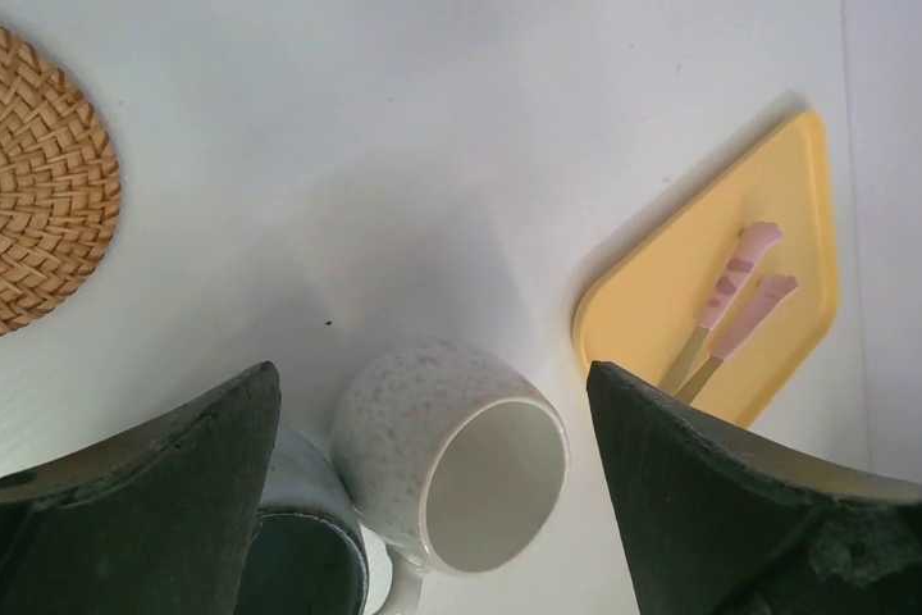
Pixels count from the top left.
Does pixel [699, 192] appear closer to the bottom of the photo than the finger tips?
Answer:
no
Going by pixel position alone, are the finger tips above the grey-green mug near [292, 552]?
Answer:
yes
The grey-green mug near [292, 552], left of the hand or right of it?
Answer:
left
